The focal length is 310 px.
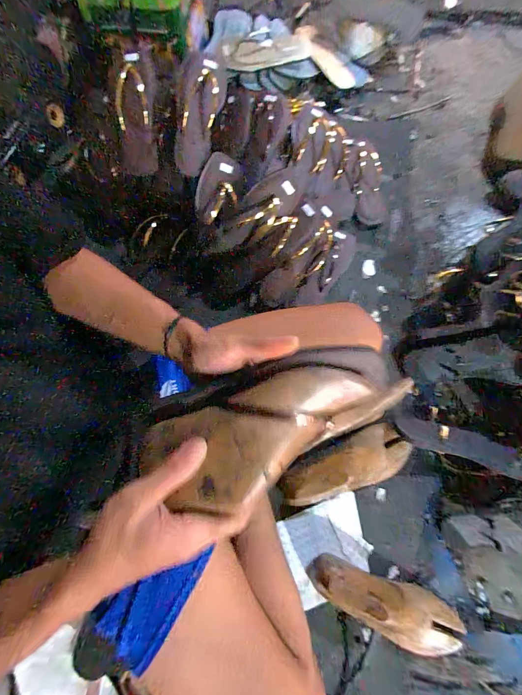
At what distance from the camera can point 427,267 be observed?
0.68 metres

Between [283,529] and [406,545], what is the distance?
208mm

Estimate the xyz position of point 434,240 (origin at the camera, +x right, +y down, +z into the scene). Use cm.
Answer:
(39.9, -25.5, 68.8)

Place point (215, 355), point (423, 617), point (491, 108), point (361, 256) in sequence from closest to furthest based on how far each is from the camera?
point (215, 355)
point (423, 617)
point (361, 256)
point (491, 108)

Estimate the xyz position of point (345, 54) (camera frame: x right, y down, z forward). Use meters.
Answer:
(0.248, -0.860, 0.792)

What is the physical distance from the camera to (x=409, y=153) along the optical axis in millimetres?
736

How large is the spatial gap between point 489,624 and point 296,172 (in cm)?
84.7

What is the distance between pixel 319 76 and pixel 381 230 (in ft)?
1.58

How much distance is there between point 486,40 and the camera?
81.1 centimetres

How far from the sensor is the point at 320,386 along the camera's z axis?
0.28 meters

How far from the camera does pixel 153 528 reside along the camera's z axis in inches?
10.59

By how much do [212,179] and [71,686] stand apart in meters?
0.85

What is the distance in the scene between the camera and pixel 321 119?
23.39 inches

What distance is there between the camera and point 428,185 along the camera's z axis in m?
0.72

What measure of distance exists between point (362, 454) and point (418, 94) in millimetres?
966

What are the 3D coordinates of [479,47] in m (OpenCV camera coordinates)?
(0.650, -0.897, 0.805)

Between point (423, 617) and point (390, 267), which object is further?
point (390, 267)

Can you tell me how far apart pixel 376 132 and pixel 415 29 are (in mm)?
372

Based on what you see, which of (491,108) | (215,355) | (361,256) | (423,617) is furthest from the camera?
(491,108)

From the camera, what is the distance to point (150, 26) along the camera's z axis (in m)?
0.62

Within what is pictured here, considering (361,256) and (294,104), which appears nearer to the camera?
(361,256)

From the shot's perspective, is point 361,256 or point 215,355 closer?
point 215,355

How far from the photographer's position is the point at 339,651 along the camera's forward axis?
1.783ft
